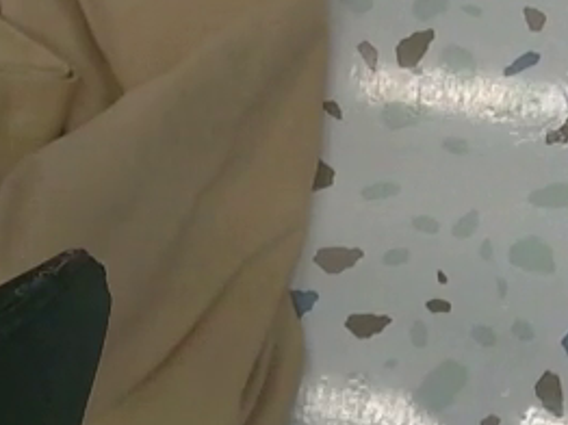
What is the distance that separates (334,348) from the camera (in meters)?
0.371

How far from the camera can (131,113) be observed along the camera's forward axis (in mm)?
321

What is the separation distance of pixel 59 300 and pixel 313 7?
259 mm

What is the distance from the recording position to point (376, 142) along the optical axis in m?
0.366

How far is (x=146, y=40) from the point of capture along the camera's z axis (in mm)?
384

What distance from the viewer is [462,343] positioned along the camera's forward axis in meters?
0.361

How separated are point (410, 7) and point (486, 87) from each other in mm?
48

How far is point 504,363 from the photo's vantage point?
358 mm

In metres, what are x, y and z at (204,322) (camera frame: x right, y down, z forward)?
(-0.032, 0.045, 0.359)

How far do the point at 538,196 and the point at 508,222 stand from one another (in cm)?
1.7

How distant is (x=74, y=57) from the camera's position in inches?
13.89

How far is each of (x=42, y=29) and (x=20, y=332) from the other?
0.260 meters

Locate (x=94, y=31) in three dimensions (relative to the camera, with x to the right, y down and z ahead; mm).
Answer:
(-82, -79, 377)

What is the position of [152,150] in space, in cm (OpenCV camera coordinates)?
(-4.9, -2.3, 32.5)

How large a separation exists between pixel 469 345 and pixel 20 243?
0.608ft

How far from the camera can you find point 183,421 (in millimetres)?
357

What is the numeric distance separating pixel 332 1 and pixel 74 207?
0.475ft

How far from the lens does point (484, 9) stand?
355mm
